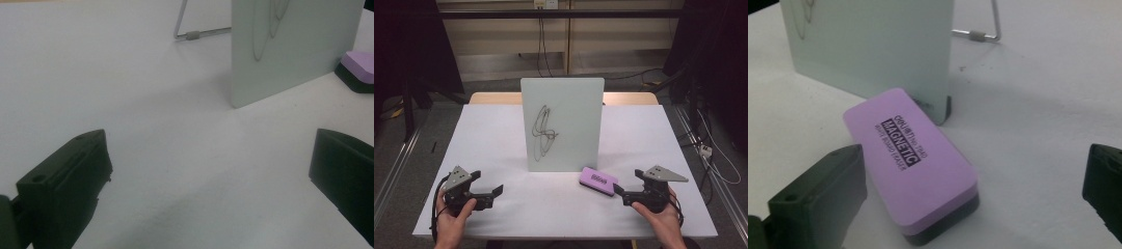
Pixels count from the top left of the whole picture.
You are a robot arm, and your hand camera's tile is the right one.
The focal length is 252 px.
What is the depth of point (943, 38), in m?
0.169
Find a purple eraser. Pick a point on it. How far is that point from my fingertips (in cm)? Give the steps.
Where the fingertips would meet: at (971, 152), depth ≈ 11.2 cm
Purple eraser: at (913, 167), depth ≈ 14.2 cm
Ahead = object depth − fingertip depth = 14.2 − 11.2 = 3.0 cm
Right of the fingertips ≈ -3.0 cm
Down from the fingertips ≈ 1.0 cm
Distance = √(ahead² + right² + down²) = √(3.0² + (-3.0)² + 1.0²) = 4.4 cm
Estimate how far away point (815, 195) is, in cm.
6.4
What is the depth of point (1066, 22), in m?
0.289
